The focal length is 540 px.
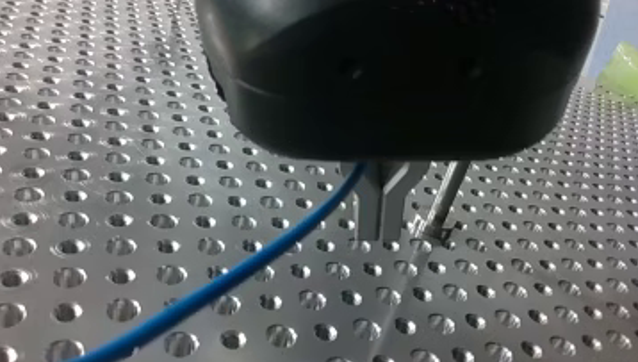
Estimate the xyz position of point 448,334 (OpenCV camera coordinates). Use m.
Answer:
(0.043, 0.051, 0.176)

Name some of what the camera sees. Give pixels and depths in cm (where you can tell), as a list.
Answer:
- thin post (442, 204): 22.6 cm
- blue cable (180, 311)

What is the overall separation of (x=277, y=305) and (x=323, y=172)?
96mm

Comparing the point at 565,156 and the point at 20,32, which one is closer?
the point at 20,32

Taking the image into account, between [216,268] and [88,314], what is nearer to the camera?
[88,314]

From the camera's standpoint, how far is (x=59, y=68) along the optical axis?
0.281 m

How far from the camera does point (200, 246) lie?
0.187 meters

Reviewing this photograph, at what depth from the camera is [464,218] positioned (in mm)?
247

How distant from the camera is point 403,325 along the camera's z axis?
177mm

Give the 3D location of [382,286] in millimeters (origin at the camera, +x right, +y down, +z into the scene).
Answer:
(22, 37, 189)

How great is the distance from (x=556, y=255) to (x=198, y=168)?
16.1cm

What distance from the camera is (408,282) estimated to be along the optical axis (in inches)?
7.66

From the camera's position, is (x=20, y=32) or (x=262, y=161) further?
(x=20, y=32)

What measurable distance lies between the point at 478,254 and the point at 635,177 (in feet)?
0.642

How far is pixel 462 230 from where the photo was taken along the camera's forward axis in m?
0.237

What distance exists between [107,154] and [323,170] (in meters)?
0.093

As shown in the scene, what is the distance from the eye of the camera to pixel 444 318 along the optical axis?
0.182 meters

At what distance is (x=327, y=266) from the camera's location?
0.636 ft
